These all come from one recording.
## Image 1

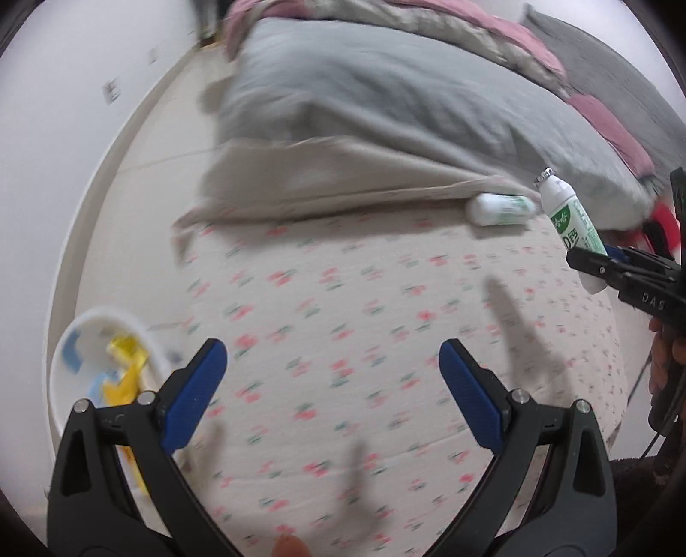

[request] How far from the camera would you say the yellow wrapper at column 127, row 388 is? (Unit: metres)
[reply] Around 0.151 m
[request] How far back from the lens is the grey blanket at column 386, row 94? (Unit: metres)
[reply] Around 0.191 m
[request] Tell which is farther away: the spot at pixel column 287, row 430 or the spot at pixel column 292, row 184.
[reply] The spot at pixel column 292, row 184
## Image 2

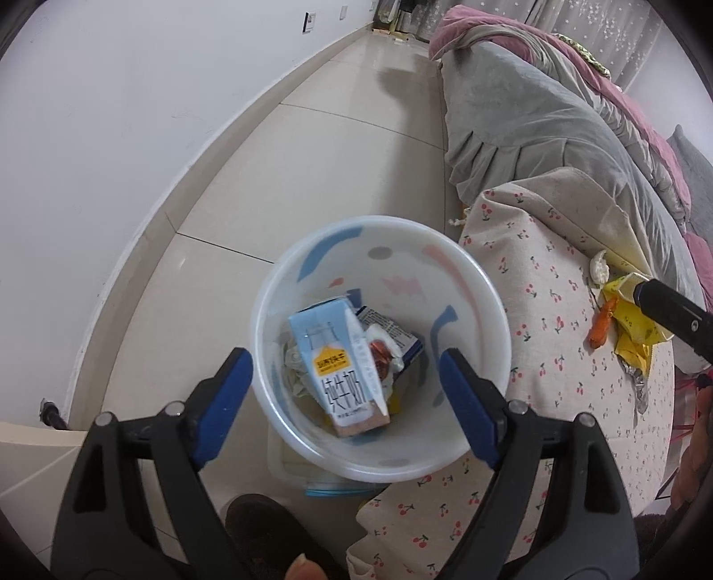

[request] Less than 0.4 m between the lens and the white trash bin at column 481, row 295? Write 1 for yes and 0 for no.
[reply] 1
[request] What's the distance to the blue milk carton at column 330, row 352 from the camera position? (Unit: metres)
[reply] Around 0.215 m
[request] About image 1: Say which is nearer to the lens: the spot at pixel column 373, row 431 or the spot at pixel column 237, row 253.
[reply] The spot at pixel column 373, row 431
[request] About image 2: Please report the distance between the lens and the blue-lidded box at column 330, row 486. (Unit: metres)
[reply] Around 0.259 m
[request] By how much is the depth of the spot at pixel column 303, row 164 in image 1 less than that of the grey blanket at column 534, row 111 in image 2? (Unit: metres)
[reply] 0.093 m
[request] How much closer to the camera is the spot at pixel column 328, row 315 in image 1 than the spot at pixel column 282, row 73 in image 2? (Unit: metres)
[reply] 0.484 m
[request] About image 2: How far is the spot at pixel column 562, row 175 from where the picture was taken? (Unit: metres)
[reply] Around 0.203 m
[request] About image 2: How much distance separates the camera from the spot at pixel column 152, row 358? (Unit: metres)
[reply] Around 0.387 m
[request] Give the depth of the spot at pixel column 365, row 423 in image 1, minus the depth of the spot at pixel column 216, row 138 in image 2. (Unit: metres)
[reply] -0.353 m
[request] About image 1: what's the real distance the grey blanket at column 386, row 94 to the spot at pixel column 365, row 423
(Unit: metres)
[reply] Around 0.268 m
